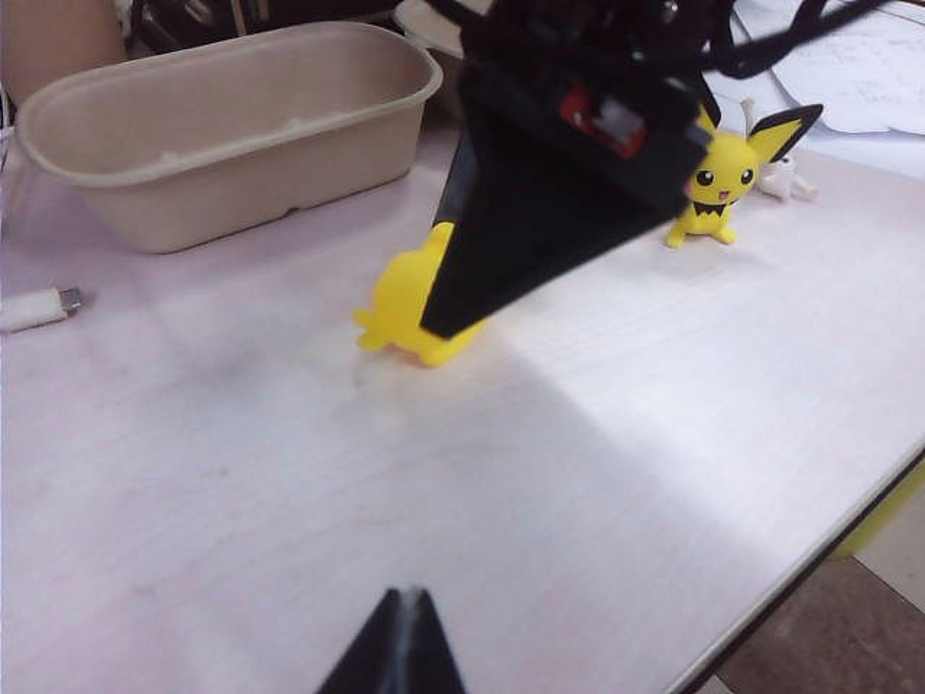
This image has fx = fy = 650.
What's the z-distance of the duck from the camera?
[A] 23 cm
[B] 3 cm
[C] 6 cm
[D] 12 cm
A

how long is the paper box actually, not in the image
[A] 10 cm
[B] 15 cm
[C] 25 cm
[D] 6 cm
B

